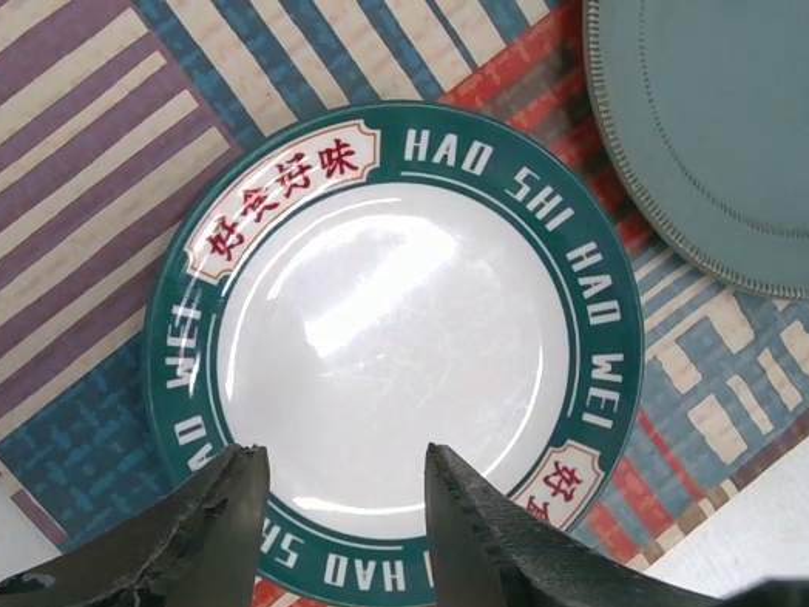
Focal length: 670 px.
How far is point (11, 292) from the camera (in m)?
0.259
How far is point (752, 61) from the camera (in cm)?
28.2
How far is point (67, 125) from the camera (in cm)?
25.4
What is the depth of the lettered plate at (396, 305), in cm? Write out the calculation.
Physical size ~ 19.7 cm
Edge pixels: (170, 473), (608, 225)
Apparent size = sqrt((608 - 170)**2 + (473 - 225)**2) = 503 px
Depth = focal length * physical size / apparent size = 670 * 19.7 / 503 = 26.2 cm
